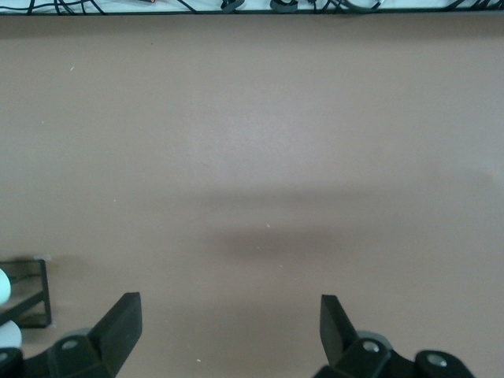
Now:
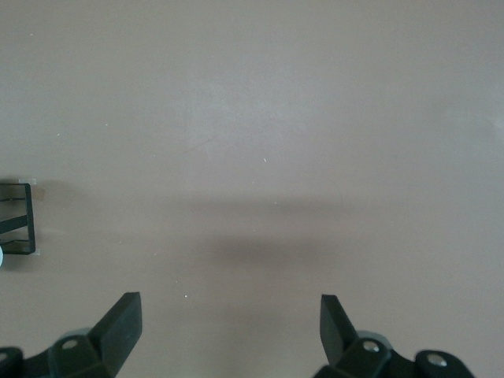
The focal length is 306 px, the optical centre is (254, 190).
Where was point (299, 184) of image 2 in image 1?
[303, 246]
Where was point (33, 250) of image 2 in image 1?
[49, 322]
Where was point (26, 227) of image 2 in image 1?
[42, 302]
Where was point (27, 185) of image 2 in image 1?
[42, 261]
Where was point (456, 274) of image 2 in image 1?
[467, 325]
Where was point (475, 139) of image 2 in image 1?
[474, 192]
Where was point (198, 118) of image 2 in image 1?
[202, 189]
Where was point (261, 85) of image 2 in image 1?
[260, 154]
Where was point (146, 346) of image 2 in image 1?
out of view
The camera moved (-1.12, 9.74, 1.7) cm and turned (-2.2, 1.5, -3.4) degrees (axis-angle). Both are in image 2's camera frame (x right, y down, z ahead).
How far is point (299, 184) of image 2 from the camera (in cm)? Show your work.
Same point in image 1: (303, 246)
Lens distortion: small
Without the rotation = (303, 246) rotated by (2.2, -1.5, 3.4) degrees = (292, 236)
Disparity in y = 236 − 184 = 52 px
Pixels from centre = 236 − 190 = 46 px
Depth = (focal length × move down − pixels from centre × move ahead) / disparity = (306 × 9.74 − 46 × 1.7) / 52 = (2980.44 − 78.2) / 52 = 2902.24 / 52 = 55.8 cm
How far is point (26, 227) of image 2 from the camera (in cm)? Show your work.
Same point in image 1: (42, 302)
Lens distortion: small
Without the rotation = (42, 302) rotated by (2.2, -1.5, 3.4) degrees = (27, 278)
Disparity in y = 278 − 227 = 51 px
Pixels from centre = 278 − 190 = 88 px
Depth = (focal length × move down − pixels from centre × move ahead) / disparity = (306 × 9.74 − 88 × 1.7) / 51 = (2980.44 − 149.6) / 51 = 2830.84 / 51 = 55.5 cm
